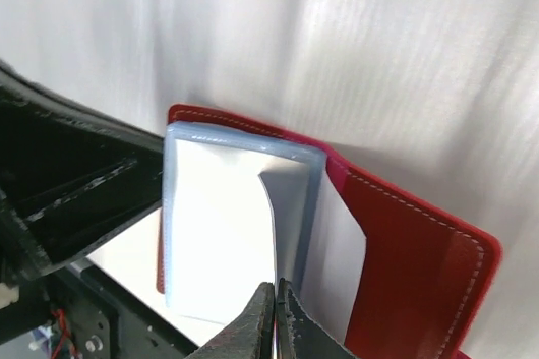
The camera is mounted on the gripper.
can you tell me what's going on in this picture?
a red stitched cover is lying open on a pale, shiny surface, with clear-edged sleeves and white sheets inside it. dark gripper fingers reach in from the bottom, right by the sheets. there's also something black with stitching along the left side.

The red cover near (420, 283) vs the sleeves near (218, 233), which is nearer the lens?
The red cover

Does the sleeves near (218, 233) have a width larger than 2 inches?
Yes

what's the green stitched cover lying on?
the stitched cover is actually red, and it's on a pale, shiny surface.

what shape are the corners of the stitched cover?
they're rounded.

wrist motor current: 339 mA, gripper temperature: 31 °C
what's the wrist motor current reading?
339 mA

